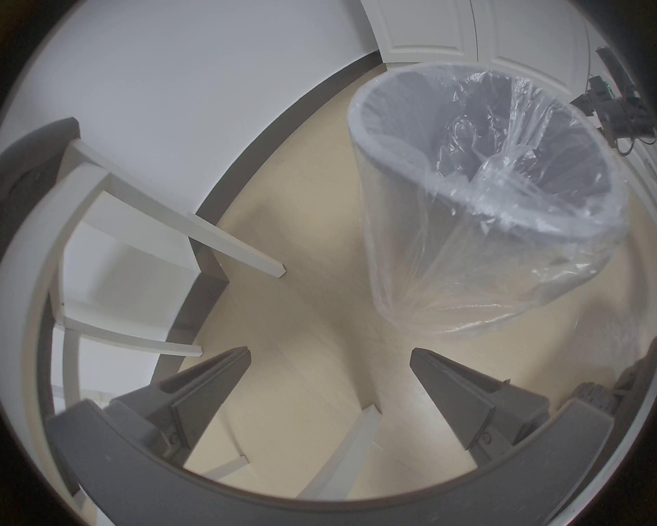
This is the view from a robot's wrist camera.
Input: How far away from the viewer does the point at (175, 311) sit (cm)?
Output: About 37.3 cm.
Input: Check which of the point at (259, 412) and the point at (245, 279) is farther from the camera.
Output: The point at (245, 279), by depth.
Input: More than 100 cm between the camera and the point at (282, 152)?
Output: No.
Input: what is distance of the point at (215, 155) to the camera
Report lengths in cm.
Output: 48.8 cm or so.
Input: Going by depth from the camera, is the point at (295, 238) the nearer one relative to the point at (300, 155)?
Output: Yes.
